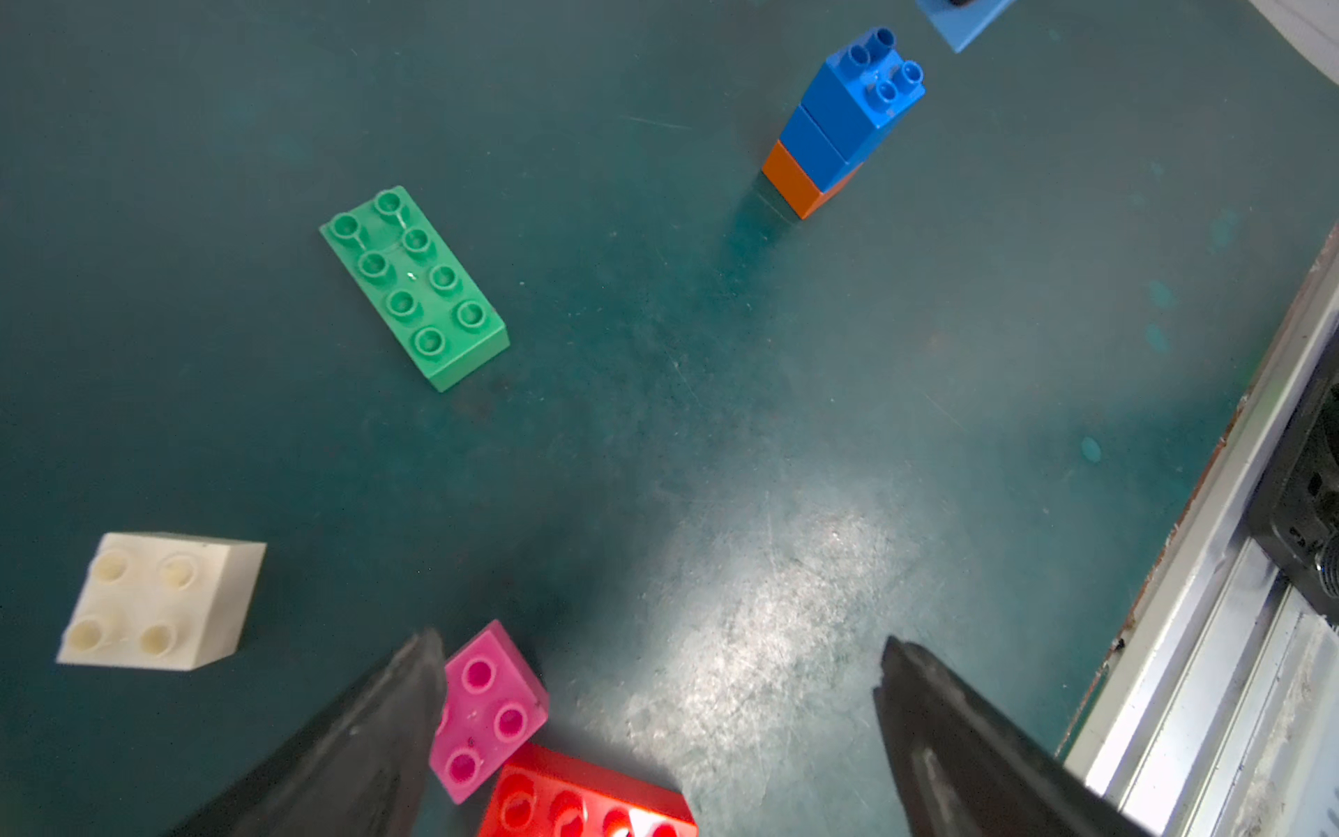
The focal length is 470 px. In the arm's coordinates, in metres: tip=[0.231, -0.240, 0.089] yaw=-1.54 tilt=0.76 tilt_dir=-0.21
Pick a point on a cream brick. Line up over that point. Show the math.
Cream brick: pixel (158, 601)
Going straight down, the gripper lands at: (618, 617)
Gap right in the picture ~ -0.129 m
Gap up in the picture ~ 0.010 m
Picture right, in the arm's axes = (cos(yaw), sin(yaw)) = (cos(-1.54), sin(-1.54)) = (0.031, -1.000)
Picture up, in the arm's axes = (-sin(yaw), cos(yaw)) = (1.000, 0.031)
Move = gap right * picture right + gap up * picture up = -0.129 * (0.031, -1.000) + 0.010 * (1.000, 0.031) = (0.006, 0.129) m
Target = tip + move = (0.231, -0.240) + (0.006, 0.129) = (0.237, -0.111) m
Distance to move = sqrt(0.006**2 + 0.129**2) = 0.129 m
Already lined up (within 0.02 m)? 0.129 >= 0.02, so no
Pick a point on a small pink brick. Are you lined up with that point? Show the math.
Small pink brick: pixel (489, 709)
Going straight down, the gripper lands at: (618, 617)
Gap right in the picture ~ -0.040 m
Gap up in the picture ~ -0.020 m
Picture right, in the arm's axes = (cos(yaw), sin(yaw)) = (cos(-1.54), sin(-1.54)) = (0.031, -1.000)
Picture up, in the arm's axes = (-sin(yaw), cos(yaw)) = (1.000, 0.031)
Move = gap right * picture right + gap up * picture up = -0.040 * (0.031, -1.000) + (-0.020) * (1.000, 0.031) = (-0.021, 0.039) m
Target = tip + move = (0.231, -0.240) + (-0.021, 0.039) = (0.210, -0.201) m
Distance to move = sqrt((-0.021)**2 + 0.039**2) = 0.044 m
Lined up (within 0.02 m)? 0.044 >= 0.02, so no
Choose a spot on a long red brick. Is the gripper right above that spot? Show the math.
Long red brick: pixel (587, 796)
Going straight down, the gripper lands at: (618, 617)
Gap right in the picture ~ -0.010 m
Gap up in the picture ~ -0.045 m
Picture right, in the arm's axes = (cos(yaw), sin(yaw)) = (cos(-1.54), sin(-1.54)) = (0.031, -1.000)
Picture up, in the arm's axes = (-sin(yaw), cos(yaw)) = (1.000, 0.031)
Move = gap right * picture right + gap up * picture up = -0.010 * (0.031, -1.000) + (-0.045) * (1.000, 0.031) = (-0.045, 0.009) m
Target = tip + move = (0.231, -0.240) + (-0.045, 0.009) = (0.186, -0.231) m
Distance to move = sqrt((-0.045)**2 + 0.009**2) = 0.046 m
Lined up (within 0.02 m)? 0.046 >= 0.02, so no
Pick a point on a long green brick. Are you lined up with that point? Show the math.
Long green brick: pixel (413, 287)
Going straight down, the gripper lands at: (618, 617)
Gap right in the picture ~ -0.075 m
Gap up in the picture ~ 0.103 m
Picture right, in the arm's axes = (cos(yaw), sin(yaw)) = (cos(-1.54), sin(-1.54)) = (0.031, -1.000)
Picture up, in the arm's axes = (-sin(yaw), cos(yaw)) = (1.000, 0.031)
Move = gap right * picture right + gap up * picture up = -0.075 * (0.031, -1.000) + 0.103 * (1.000, 0.031) = (0.101, 0.078) m
Target = tip + move = (0.231, -0.240) + (0.101, 0.078) = (0.332, -0.162) m
Distance to move = sqrt(0.101**2 + 0.078**2) = 0.128 m
Lined up (within 0.02 m)? 0.128 >= 0.02, so no
